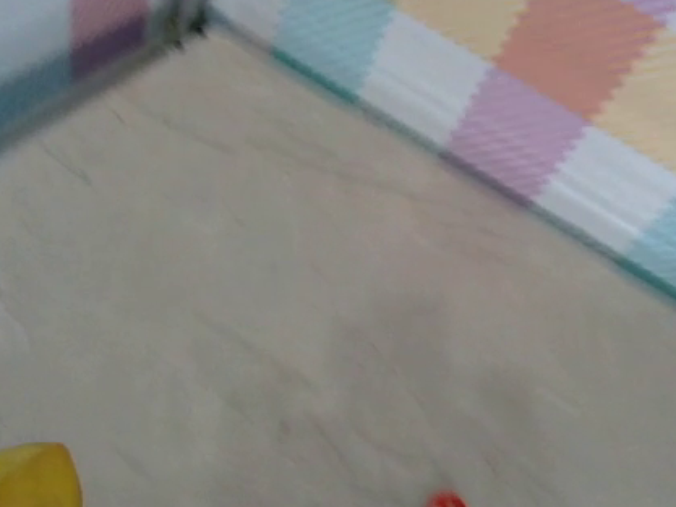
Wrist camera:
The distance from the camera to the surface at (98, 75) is 491 mm.
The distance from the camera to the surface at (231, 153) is 444 mm.
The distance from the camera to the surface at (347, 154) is 481 mm.
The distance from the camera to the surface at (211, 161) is 433 mm.
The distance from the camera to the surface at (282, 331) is 367 mm.
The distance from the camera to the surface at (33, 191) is 376 mm.
